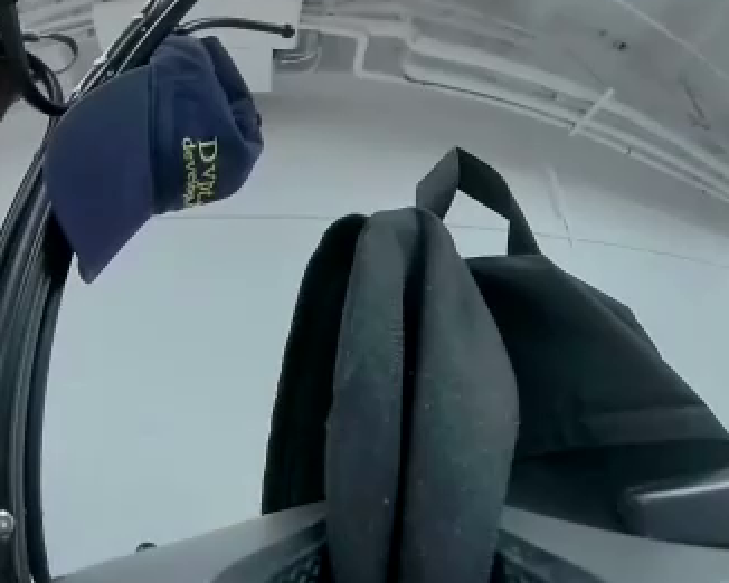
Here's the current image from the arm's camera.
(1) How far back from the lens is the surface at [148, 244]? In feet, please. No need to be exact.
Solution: Roughly 4 feet
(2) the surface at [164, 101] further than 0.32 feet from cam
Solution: Yes
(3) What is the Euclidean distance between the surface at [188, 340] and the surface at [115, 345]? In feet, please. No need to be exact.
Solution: Roughly 1 foot
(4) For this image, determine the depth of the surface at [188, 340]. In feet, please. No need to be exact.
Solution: Roughly 4 feet
